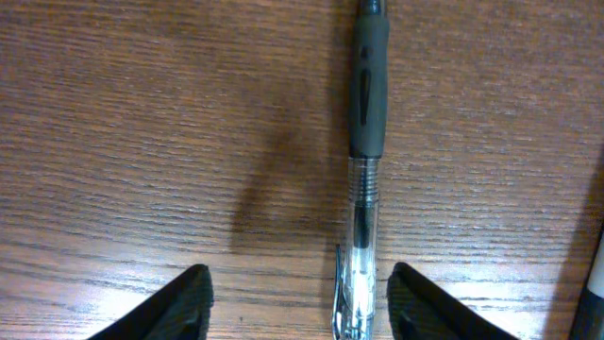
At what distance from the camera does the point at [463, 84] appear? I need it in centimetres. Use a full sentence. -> Looking through the camera, the point at [463, 84] is about 10.1 centimeters away.
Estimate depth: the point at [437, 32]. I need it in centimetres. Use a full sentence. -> The camera is separated from the point at [437, 32] by 9.8 centimeters.
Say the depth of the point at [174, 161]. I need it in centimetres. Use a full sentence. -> The distance from the camera to the point at [174, 161] comes out to 10.3 centimeters.
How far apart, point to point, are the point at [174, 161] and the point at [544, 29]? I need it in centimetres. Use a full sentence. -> Measured in 3D, the distance from the point at [174, 161] to the point at [544, 29] is 13.0 centimeters.
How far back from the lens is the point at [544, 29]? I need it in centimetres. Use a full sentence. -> The point at [544, 29] is at a depth of 9.9 centimeters.
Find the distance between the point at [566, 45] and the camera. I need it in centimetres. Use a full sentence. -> From where the picture was taken, the point at [566, 45] is about 10.0 centimeters away.
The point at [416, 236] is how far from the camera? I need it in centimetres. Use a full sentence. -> Along the camera's viewing axis, the point at [416, 236] is 11.0 centimeters out.
